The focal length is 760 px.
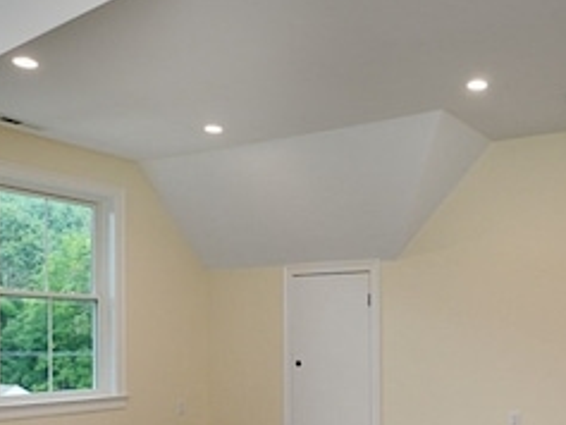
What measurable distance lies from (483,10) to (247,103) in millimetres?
1792

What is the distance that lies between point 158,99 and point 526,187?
2416mm

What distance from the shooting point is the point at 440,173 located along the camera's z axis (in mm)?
5125

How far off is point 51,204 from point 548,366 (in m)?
3.70

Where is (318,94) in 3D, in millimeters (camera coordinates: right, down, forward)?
(226, -651, 4403)

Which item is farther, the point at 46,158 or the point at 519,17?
the point at 46,158

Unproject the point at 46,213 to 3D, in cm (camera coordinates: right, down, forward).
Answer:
(-163, 4, 586)

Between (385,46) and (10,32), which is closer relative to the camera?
(10,32)

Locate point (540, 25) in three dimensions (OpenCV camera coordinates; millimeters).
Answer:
(1131, -816, 3284)

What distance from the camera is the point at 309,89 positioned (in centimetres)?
433

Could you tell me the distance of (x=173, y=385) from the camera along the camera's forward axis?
6377 millimetres

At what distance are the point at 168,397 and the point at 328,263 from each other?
1.72 meters

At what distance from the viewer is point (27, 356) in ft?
18.4

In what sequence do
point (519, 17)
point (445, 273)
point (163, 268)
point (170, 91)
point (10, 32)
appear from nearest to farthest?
point (10, 32)
point (519, 17)
point (170, 91)
point (445, 273)
point (163, 268)

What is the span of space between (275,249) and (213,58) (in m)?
2.47

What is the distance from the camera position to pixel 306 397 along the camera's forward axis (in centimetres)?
600

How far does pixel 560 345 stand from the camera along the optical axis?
4748 mm

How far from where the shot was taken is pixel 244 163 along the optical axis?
223 inches

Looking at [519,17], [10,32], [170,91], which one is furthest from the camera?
[170,91]

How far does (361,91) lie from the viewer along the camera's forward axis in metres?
4.32

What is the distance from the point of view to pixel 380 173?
201 inches

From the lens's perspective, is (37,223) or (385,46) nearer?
(385,46)

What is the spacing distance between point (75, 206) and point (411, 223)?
2513 mm
